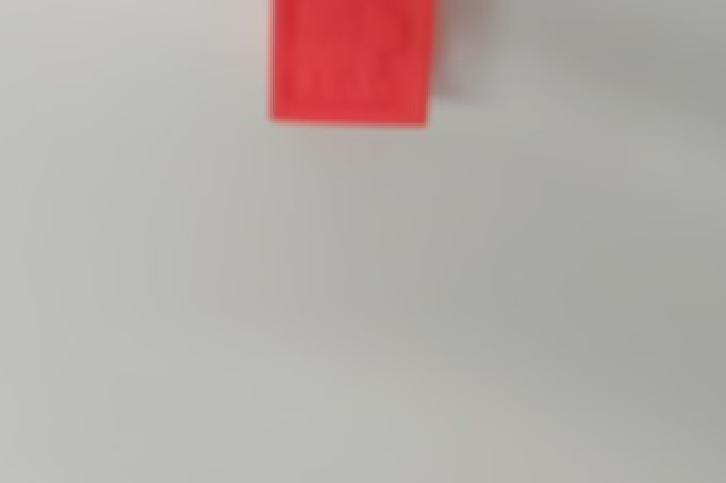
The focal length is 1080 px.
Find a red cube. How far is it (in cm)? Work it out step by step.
Location: (354, 11)
Endpoints: (275, 32), (433, 37)
Size in pixels = sqrt((433 - 275)^2 + (37 - 32)^2) = 158 px
Real size ≈ 5.2 cm
Depth = focal length * real size / size in pixels = 1080 * 5.2 / 158 = 35.5 cm
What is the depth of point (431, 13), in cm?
35.7
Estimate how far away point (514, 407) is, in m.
0.451
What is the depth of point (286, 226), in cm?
42.9
